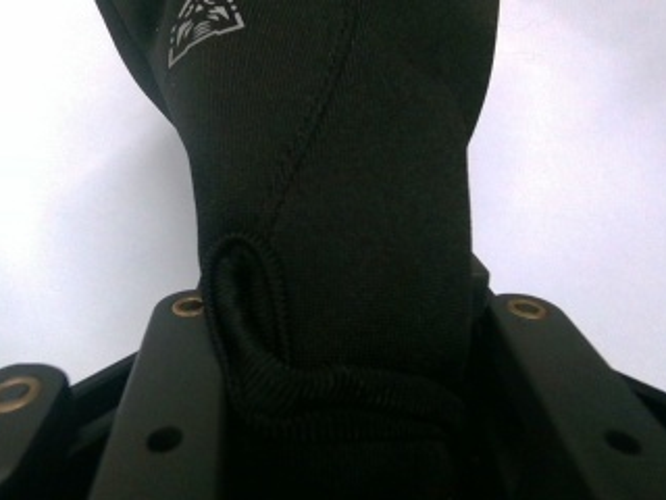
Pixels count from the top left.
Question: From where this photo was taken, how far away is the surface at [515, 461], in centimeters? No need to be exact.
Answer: 7cm

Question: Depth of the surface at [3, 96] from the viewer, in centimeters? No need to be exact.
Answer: 17cm

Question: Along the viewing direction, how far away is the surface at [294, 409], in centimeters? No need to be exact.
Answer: 6cm

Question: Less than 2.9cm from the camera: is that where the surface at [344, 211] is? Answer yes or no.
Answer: no

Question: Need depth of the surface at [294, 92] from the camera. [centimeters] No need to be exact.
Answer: 7cm

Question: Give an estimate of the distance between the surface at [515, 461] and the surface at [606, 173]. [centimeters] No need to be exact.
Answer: 16cm

